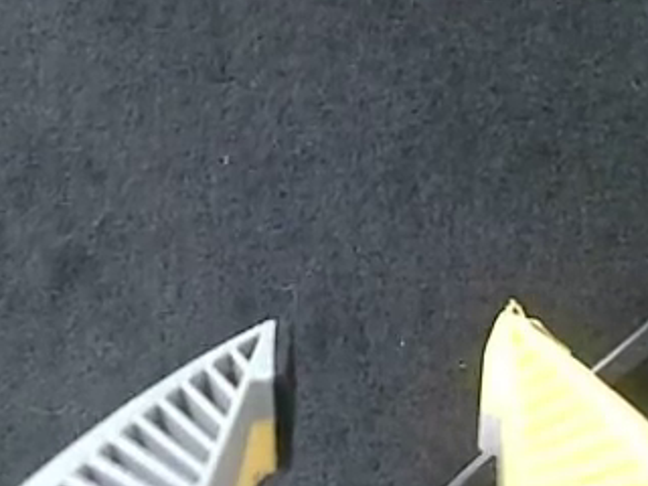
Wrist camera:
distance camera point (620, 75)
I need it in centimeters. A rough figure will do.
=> 18
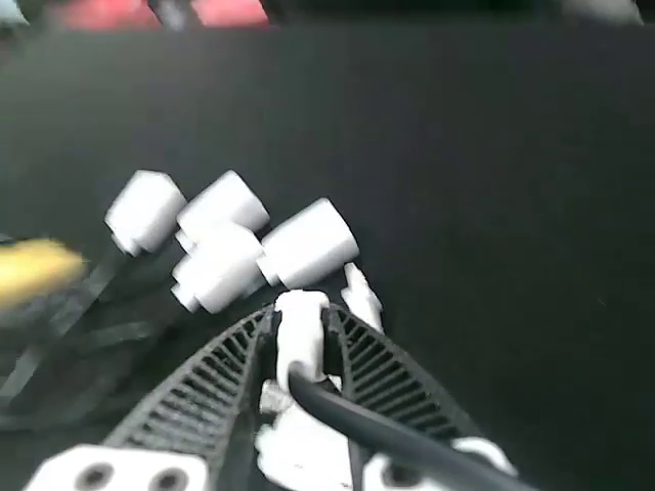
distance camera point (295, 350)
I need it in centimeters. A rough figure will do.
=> 12
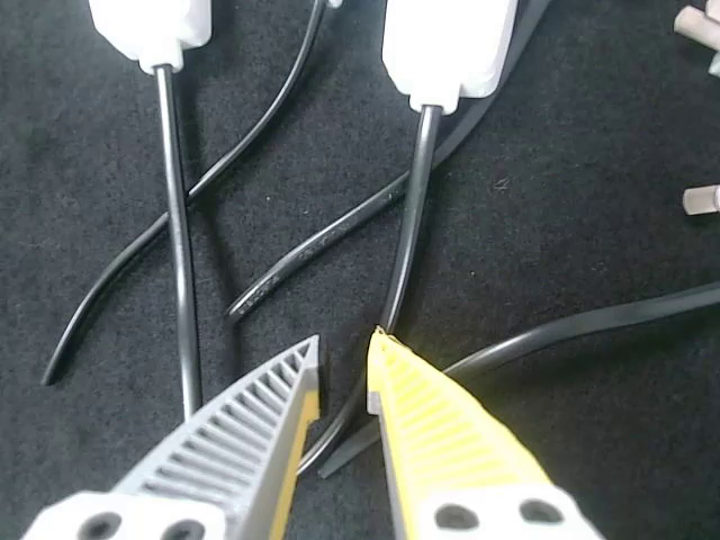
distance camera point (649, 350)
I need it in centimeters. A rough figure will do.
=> 13
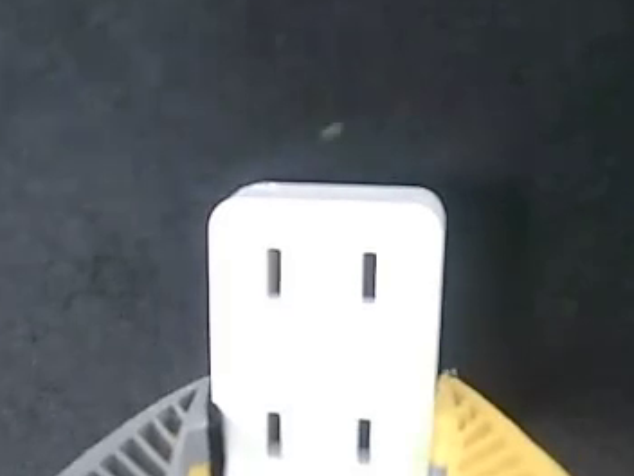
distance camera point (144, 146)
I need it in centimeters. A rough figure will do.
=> 13
